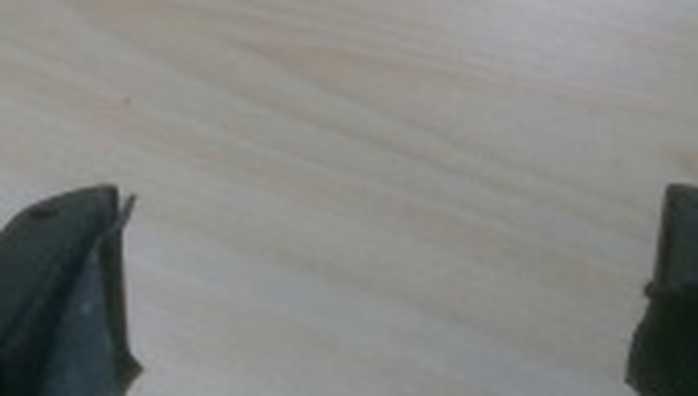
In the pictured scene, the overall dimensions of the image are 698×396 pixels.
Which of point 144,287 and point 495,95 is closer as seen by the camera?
point 144,287

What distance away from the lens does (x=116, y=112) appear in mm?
189

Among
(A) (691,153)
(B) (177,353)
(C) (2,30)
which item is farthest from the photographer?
(C) (2,30)

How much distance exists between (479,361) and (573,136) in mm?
54

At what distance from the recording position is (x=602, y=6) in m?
0.20

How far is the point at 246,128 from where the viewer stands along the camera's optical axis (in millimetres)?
186

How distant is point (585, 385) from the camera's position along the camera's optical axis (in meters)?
0.15

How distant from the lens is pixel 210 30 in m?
0.20

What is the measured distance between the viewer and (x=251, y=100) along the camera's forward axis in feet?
0.62

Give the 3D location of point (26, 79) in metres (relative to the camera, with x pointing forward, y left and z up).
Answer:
(0.196, 0.073, 0.027)

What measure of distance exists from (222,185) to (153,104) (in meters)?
0.03

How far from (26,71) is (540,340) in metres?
0.13

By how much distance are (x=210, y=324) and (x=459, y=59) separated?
80 millimetres

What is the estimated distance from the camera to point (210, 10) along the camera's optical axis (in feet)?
0.68

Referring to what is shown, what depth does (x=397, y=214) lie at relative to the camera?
17.2cm

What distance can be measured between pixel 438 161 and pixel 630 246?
0.131 ft

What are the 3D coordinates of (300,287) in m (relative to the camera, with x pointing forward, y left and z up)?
(0.164, 0.009, -0.017)

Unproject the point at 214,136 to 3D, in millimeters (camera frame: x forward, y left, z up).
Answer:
(184, 28, 13)

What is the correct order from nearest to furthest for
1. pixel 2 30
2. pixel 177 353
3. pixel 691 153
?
pixel 177 353 < pixel 691 153 < pixel 2 30

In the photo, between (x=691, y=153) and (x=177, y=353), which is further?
(x=691, y=153)

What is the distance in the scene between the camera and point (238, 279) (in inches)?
6.50

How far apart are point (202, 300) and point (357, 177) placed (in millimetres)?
39
